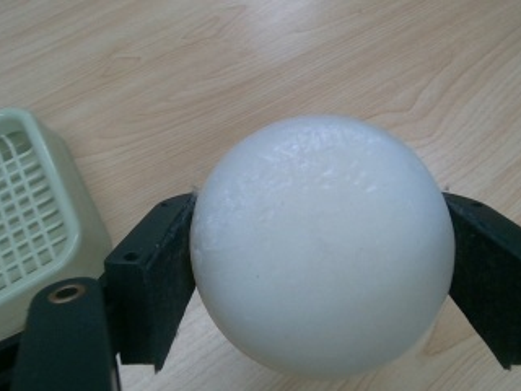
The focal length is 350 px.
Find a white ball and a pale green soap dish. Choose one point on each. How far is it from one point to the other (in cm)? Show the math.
White ball: at (323, 240), depth ≈ 7.5 cm
Pale green soap dish: at (20, 235), depth ≈ 20.6 cm
Difference across the image ≈ 16.1 cm
Depth difference = 20.6 - 7.5 = 13.1 cm
Straight-line distance = sqrt(difference across the image^2 + depth difference^2) = sqrt(16.1^2 + 13.1^2) = 20.8 cm
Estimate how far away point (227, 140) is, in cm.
24.5
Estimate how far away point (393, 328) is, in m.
0.07
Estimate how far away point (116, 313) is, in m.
0.07
